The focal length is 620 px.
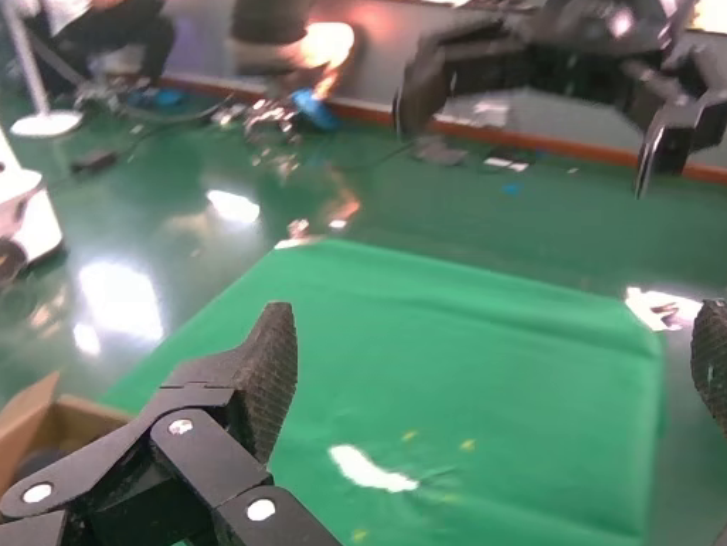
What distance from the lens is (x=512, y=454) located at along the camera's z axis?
2.029 feet

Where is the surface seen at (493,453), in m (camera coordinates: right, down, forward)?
(0.135, 0.187, 0.622)

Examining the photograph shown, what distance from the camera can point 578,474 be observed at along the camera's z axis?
59.3 centimetres

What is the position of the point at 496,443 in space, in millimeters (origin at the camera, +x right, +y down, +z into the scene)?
(140, 179, 631)

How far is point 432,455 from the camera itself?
62.3 cm

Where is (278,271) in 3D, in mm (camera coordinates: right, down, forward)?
(-118, -1, 920)

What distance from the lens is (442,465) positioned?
2.010ft

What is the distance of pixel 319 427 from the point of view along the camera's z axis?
0.67 metres

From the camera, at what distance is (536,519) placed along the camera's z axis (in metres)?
0.55

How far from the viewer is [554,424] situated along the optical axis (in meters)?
0.65

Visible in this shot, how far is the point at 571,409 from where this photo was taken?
667 mm

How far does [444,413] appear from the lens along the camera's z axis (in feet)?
2.20
